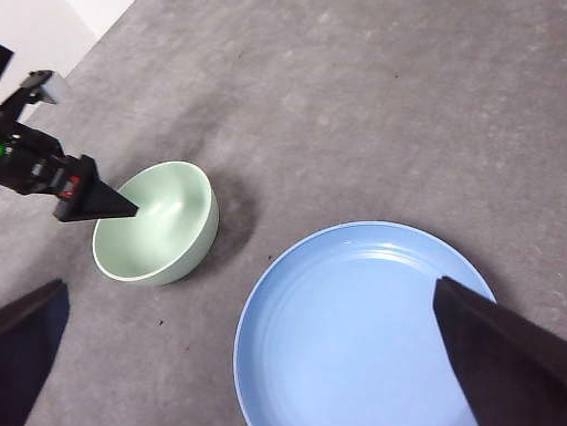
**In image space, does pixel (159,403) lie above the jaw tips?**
no

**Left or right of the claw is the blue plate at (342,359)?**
right

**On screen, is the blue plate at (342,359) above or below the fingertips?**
below

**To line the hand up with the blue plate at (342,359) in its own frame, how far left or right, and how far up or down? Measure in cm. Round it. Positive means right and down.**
7, 20

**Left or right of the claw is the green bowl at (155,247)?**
left

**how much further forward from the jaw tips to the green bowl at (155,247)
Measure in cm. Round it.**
37

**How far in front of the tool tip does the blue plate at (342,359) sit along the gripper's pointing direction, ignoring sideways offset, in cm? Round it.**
20

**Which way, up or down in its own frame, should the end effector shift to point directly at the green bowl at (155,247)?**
down

